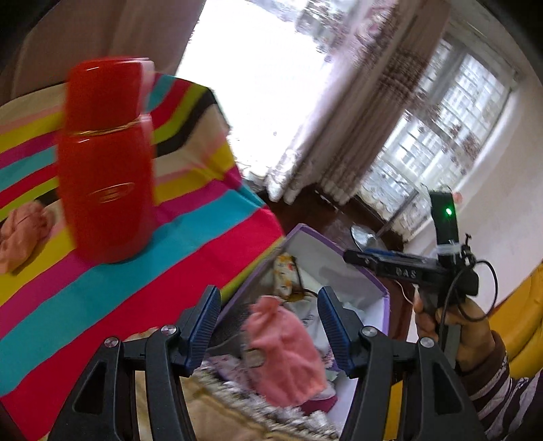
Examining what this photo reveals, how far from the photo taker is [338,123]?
1047 millimetres

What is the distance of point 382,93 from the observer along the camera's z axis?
112.1cm

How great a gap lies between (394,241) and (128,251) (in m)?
2.074

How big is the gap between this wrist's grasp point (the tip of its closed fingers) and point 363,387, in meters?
0.090

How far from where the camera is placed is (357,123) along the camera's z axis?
1.353m

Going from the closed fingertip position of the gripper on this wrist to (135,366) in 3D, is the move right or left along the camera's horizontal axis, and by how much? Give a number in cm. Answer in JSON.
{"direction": "left", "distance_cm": 5.5}

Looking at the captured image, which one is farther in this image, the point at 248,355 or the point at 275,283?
the point at 275,283

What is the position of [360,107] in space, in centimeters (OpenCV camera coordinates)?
(69.4, -95.1, 126.9)

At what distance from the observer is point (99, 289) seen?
18.1 cm

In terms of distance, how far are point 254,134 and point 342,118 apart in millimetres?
526

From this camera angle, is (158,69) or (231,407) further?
(158,69)

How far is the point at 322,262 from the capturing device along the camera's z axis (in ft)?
1.384

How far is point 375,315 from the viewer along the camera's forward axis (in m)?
0.359

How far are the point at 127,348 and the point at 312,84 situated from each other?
1.265m

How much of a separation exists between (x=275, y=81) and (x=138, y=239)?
37.68 inches

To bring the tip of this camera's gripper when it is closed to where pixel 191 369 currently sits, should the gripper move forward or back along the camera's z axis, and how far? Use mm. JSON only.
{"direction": "back", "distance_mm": 67}

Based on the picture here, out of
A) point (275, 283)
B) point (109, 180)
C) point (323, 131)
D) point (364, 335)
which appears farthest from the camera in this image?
point (323, 131)

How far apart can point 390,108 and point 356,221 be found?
1.080 m

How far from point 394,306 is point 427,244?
1.783ft

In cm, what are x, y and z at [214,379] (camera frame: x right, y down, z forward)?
(-4.7, 12.7, 14.5)

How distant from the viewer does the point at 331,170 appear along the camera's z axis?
1671 millimetres

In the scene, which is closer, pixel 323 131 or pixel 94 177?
pixel 94 177

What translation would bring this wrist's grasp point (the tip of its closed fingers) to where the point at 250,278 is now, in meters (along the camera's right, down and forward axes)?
(-0.024, 0.026, 0.140)

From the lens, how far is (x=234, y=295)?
0.245 metres

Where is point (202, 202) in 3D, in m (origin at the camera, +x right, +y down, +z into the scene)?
(-0.117, -0.053, 0.349)

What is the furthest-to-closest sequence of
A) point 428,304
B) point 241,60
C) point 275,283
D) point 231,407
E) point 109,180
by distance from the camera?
point 241,60, point 275,283, point 428,304, point 109,180, point 231,407

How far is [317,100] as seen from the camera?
92.4 centimetres
